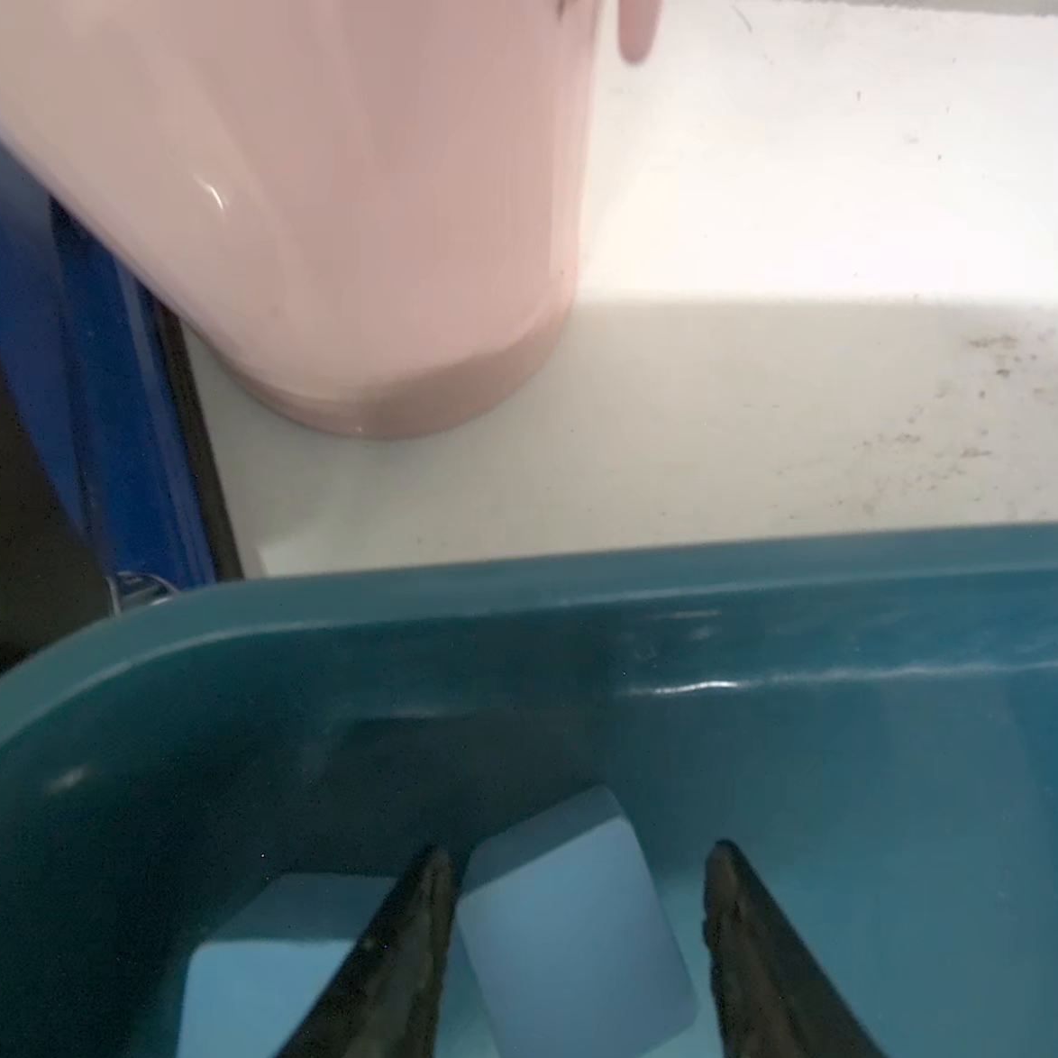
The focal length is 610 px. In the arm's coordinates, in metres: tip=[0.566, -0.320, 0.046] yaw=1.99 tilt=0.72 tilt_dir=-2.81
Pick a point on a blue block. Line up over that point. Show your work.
Blue block: at (570, 955)
Where the gripper would land: (583, 875)
Error right in the image ≈ -0.001 m
Error up in the image ≈ -0.010 m
Image right, in the arm's axes = (cos(yaw), sin(yaw)) = (cos(1.99), sin(1.99)) = (-0.407, 0.913)
Image up, in the arm's axes = (-sin(yaw), cos(yaw)) = (-0.913, -0.407)
Move = error right · image right + error up · image up = -0.001 · (-0.407, 0.913) + (-0.010) · (-0.913, -0.407) = (0.010, 0.003) m
Target = tip + move = (0.566, -0.320) + (0.010, 0.003) = (0.576, -0.317) m
Length of the move = √(0.010² + 0.003²) = 0.010 m
Lined up already (within 0.02 m)? 0.010 < 0.02, so yes
